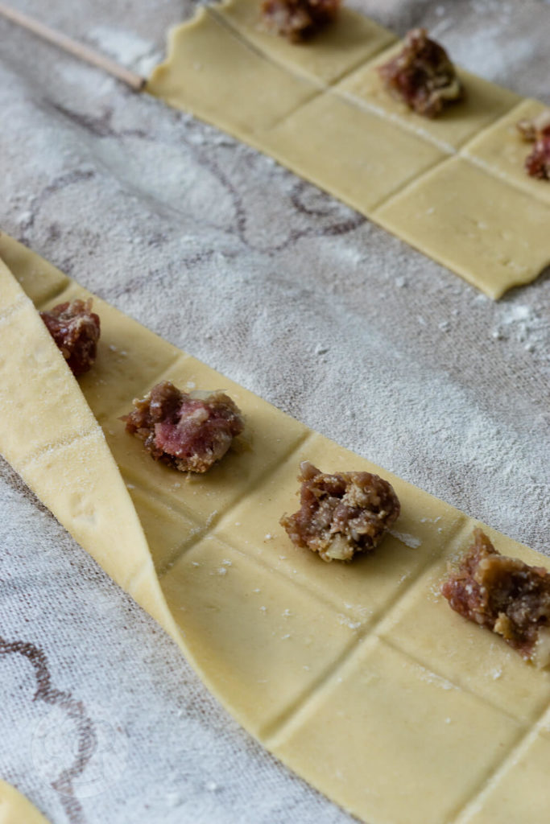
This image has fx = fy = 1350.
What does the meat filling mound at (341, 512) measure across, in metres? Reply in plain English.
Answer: It measures about 0.026m.
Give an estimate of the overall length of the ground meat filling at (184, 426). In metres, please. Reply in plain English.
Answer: close to 0.026m
